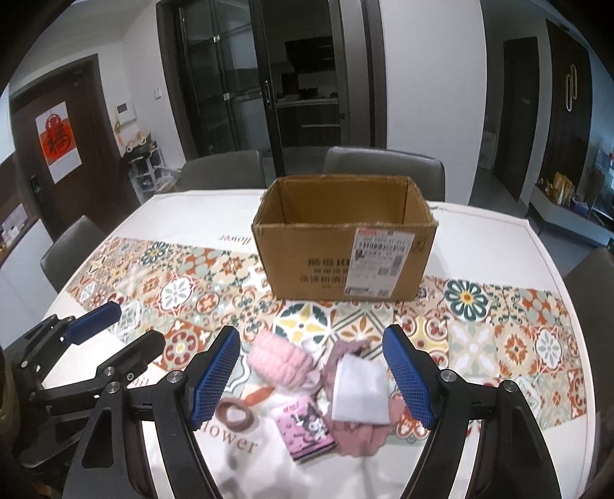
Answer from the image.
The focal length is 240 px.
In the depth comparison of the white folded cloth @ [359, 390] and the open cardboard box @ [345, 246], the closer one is the white folded cloth.
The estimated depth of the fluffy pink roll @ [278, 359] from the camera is 9.9 in.
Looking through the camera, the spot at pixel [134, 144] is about 56.6 in away.
